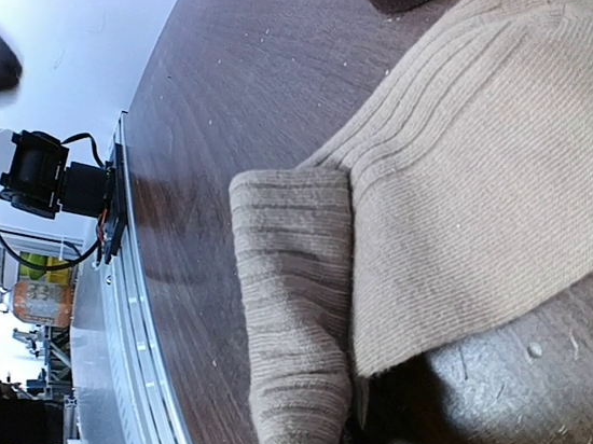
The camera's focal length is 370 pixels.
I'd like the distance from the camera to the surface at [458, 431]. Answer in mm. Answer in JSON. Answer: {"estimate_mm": 68}
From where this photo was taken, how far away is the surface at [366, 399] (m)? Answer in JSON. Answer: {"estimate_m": 0.083}
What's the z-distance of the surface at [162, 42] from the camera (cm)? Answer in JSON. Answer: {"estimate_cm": 43.4}
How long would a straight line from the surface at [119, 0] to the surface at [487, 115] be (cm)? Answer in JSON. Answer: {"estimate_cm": 61.4}
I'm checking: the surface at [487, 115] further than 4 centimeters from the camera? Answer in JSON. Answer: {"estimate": true}
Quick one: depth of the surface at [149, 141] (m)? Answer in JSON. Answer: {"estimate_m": 0.336}
